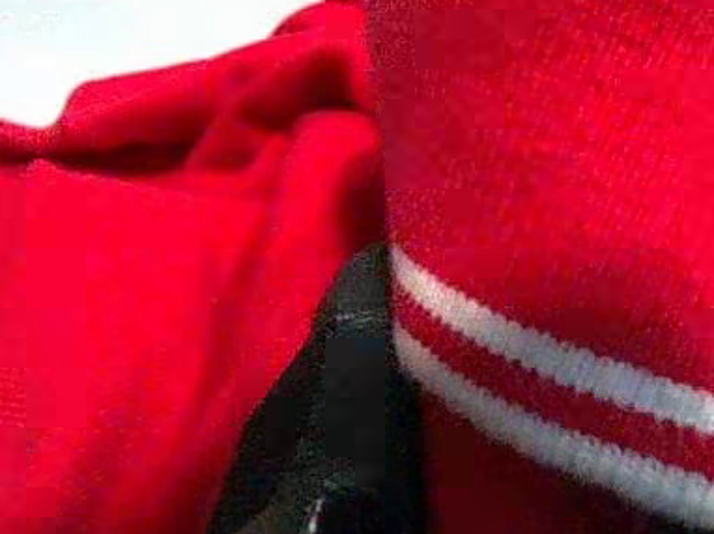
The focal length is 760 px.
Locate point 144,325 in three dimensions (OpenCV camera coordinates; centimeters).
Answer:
(-3.2, 0.9, 12.2)

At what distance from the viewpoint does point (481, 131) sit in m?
0.06

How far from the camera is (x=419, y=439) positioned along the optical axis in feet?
0.21

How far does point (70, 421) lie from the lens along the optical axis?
10.9 centimetres

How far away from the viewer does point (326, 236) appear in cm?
11.8

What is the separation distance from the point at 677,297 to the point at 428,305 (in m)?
0.02

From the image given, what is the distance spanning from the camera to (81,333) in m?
0.12

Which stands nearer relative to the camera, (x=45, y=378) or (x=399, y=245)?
(x=399, y=245)

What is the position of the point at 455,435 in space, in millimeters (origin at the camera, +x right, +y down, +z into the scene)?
(8, 14, 63)

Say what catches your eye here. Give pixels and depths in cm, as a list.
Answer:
- striped collar (670, 407): 5.2 cm

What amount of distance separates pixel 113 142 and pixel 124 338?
83mm

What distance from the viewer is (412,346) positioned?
66 mm

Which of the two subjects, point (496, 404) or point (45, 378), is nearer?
point (496, 404)

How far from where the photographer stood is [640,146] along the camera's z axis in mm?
53

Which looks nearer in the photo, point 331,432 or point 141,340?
point 331,432

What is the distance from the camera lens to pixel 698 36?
0.05m

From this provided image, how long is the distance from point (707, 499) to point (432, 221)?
0.097ft
